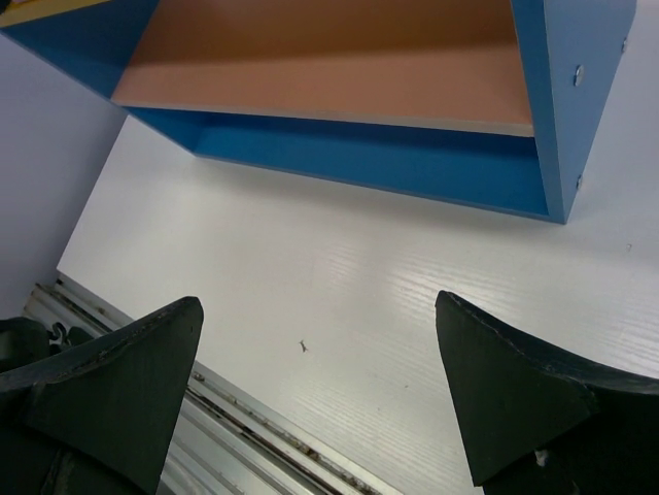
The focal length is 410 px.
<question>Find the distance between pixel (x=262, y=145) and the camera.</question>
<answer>roughly 0.521 metres</answer>
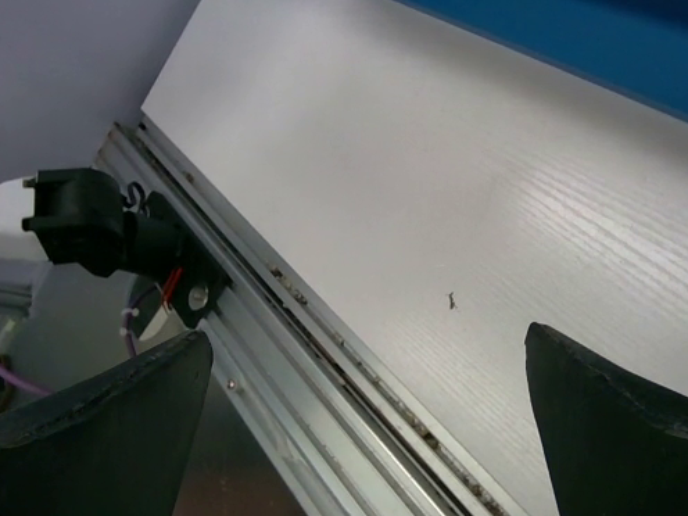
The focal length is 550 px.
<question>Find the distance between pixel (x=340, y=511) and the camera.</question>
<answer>roughly 0.401 metres</answer>
